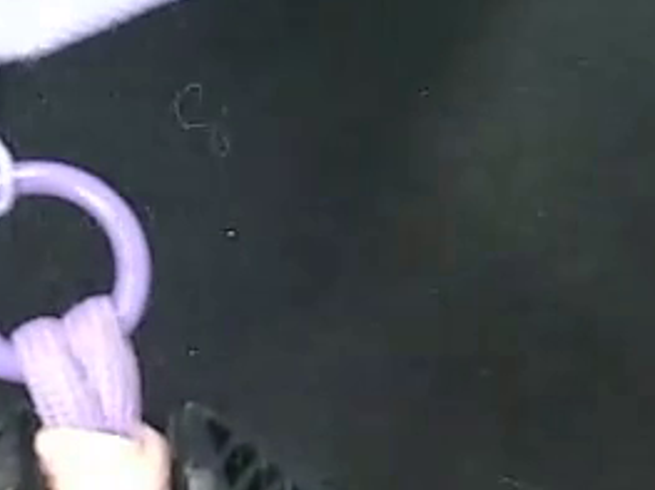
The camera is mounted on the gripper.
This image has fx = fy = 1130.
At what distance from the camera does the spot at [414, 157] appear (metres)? 0.26 metres or so.
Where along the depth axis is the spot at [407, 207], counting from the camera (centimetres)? It's 26 centimetres away.
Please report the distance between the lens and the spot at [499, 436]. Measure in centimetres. 27 centimetres.
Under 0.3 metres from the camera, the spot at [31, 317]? yes
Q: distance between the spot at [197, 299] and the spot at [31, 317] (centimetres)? That's roughly 4 centimetres.
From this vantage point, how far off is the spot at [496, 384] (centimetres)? The camera is 27 centimetres from the spot at [496, 384].
